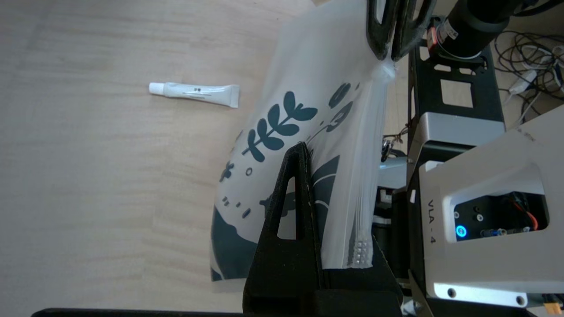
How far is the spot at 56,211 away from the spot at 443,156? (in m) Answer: 0.49
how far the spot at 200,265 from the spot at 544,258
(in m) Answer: 0.25
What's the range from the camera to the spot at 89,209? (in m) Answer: 0.21
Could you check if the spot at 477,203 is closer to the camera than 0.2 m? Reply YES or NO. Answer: NO.
